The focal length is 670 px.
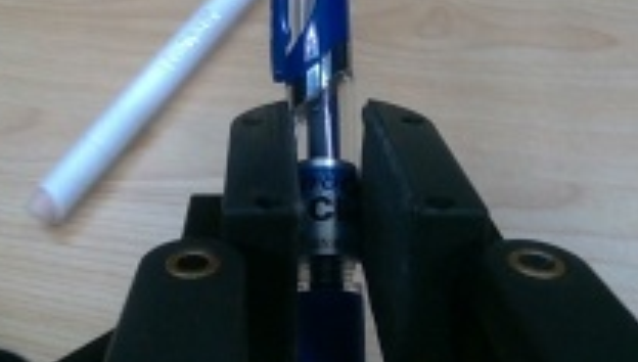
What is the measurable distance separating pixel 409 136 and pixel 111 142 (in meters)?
0.134

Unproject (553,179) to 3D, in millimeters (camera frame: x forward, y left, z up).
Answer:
(204, -69, 1)

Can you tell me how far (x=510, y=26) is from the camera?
23.1 centimetres

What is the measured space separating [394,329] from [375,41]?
0.161 m

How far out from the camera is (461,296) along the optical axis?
8.1 centimetres

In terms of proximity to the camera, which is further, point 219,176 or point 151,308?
point 219,176

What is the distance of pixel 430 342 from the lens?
0.271 feet

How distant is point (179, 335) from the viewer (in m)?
0.063

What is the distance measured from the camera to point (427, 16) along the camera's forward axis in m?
0.234

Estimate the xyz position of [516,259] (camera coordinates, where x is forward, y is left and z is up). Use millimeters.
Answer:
(77, -22, -9)

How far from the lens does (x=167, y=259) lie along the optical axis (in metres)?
0.074

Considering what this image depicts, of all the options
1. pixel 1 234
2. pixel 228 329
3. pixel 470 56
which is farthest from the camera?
pixel 470 56

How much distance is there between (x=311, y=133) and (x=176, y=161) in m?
0.106

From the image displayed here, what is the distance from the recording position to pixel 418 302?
3.19 inches

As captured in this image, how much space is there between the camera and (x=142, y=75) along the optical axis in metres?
0.214

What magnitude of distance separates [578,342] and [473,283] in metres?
0.016

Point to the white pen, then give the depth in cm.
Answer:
(157, 78), 21.4 cm

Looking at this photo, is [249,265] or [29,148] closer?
[249,265]
